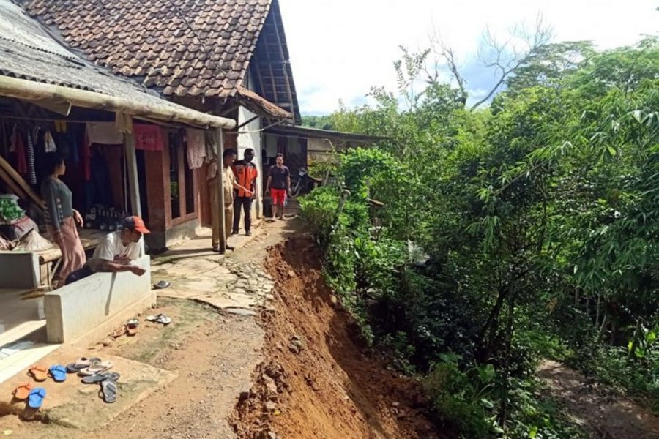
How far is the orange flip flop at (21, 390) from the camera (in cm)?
348.4
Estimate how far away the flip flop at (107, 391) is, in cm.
365.5
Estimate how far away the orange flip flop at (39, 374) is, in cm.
376.2
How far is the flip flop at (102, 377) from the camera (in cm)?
381.8
